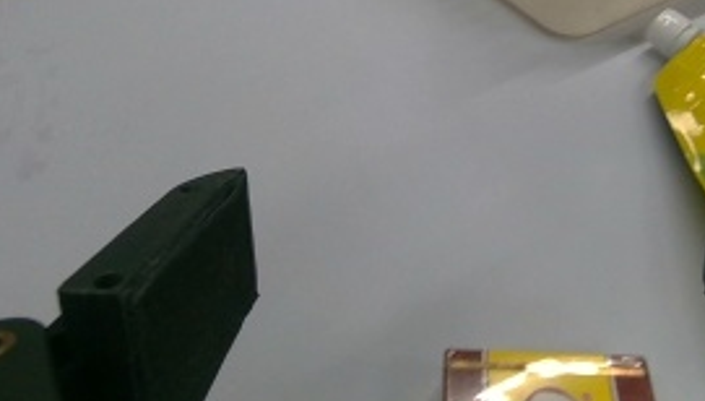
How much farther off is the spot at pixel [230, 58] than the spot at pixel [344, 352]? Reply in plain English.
From the viewpoint, the spot at pixel [230, 58] is farther than the spot at pixel [344, 352] by approximately 10.7 centimeters.
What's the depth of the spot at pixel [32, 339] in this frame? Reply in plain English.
The spot at pixel [32, 339] is at a depth of 6.7 centimeters.
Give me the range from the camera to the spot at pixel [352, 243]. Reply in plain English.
Along the camera's viewing axis, the spot at pixel [352, 243] is 22.0 centimeters out.
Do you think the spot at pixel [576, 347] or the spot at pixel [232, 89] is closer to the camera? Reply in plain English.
Between the spot at pixel [576, 347] and the spot at pixel [232, 89], the lens is nearest to the spot at pixel [576, 347].
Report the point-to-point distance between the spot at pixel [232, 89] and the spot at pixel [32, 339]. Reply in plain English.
Straight-line distance, the spot at pixel [232, 89] to the spot at pixel [32, 339]: 22.8 centimeters.
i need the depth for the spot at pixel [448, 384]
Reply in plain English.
The spot at pixel [448, 384] sits 15.7 centimeters from the camera.
